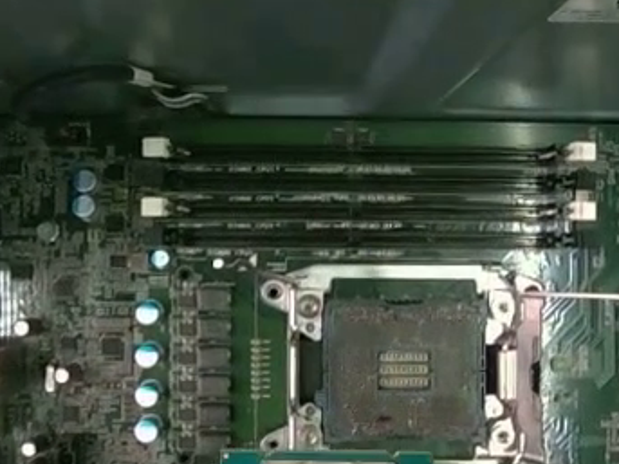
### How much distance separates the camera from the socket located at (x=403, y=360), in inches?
10.2 inches.

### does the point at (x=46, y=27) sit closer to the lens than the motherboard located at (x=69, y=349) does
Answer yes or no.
Yes.

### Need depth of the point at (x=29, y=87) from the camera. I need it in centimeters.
21.1 centimeters.

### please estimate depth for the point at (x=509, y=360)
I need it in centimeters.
25.6 centimeters.

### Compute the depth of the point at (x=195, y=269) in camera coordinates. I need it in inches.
10.2 inches.

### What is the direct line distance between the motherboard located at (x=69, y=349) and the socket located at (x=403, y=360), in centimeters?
12.0 centimeters.

